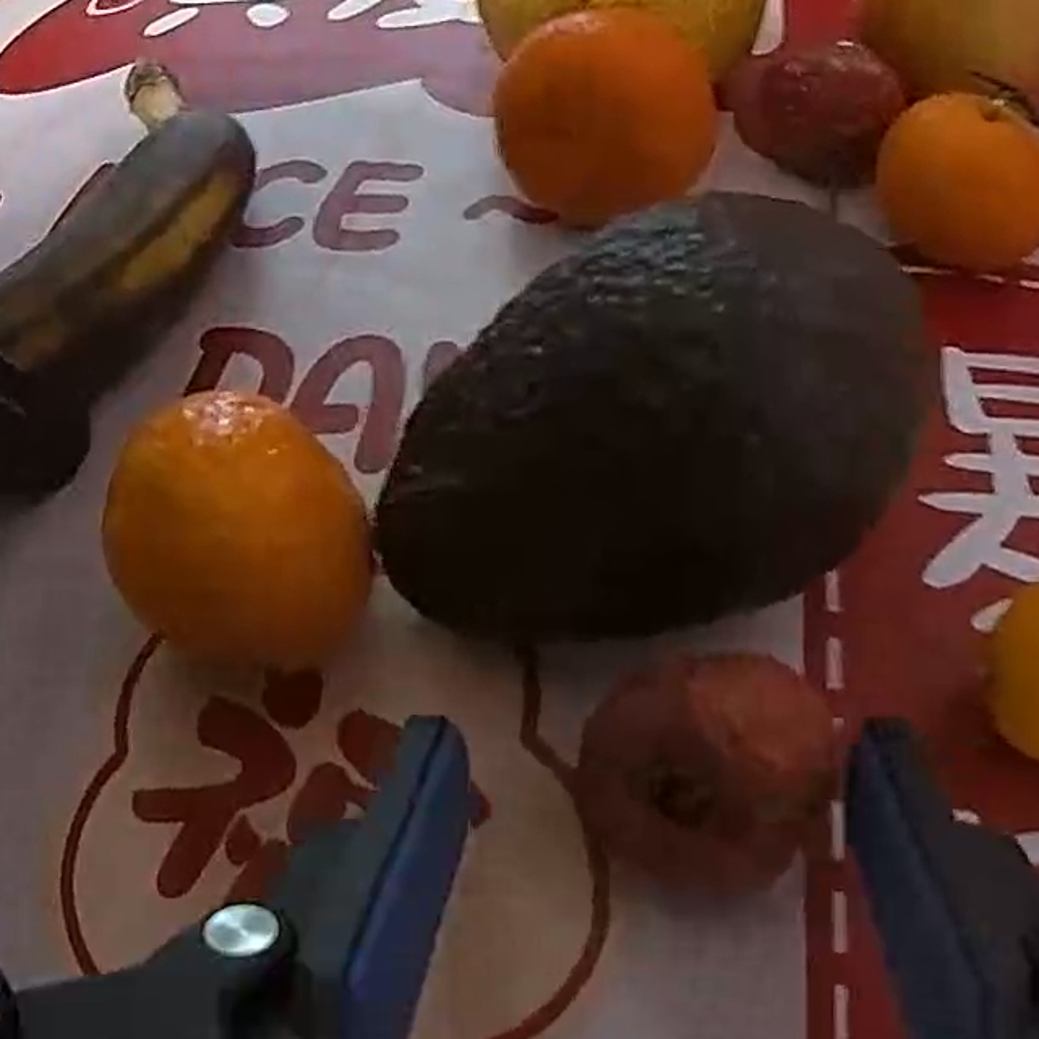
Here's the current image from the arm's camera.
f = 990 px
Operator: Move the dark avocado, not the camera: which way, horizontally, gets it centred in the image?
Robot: left
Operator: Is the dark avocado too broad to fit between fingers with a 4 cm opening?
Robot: yes
